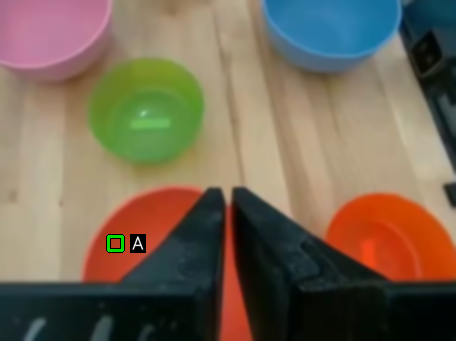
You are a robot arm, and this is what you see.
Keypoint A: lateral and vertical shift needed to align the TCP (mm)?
Left by 83 mm and down by 145 mm.
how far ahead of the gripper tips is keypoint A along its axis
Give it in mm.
182 mm.
